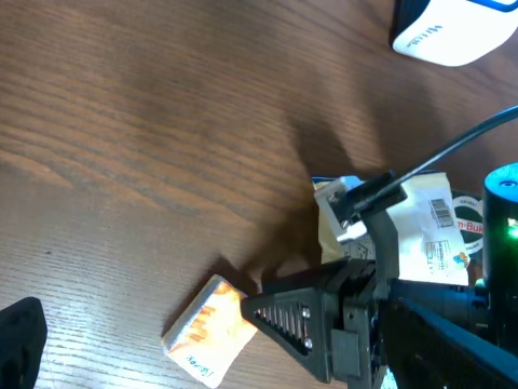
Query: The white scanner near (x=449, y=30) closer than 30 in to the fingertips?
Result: Yes.
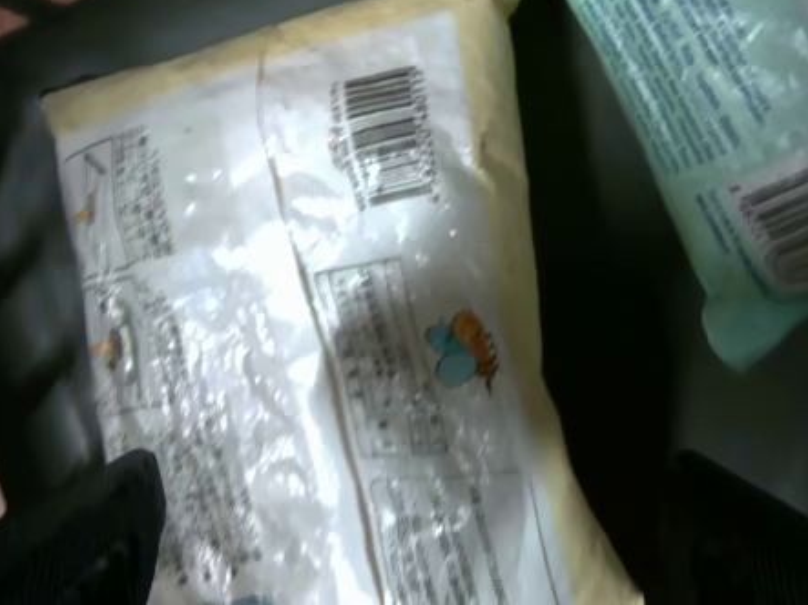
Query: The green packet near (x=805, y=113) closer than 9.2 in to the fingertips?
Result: Yes.
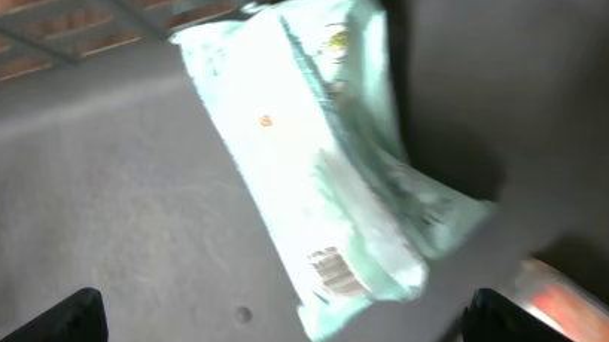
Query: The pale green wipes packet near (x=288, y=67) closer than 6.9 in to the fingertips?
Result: Yes.
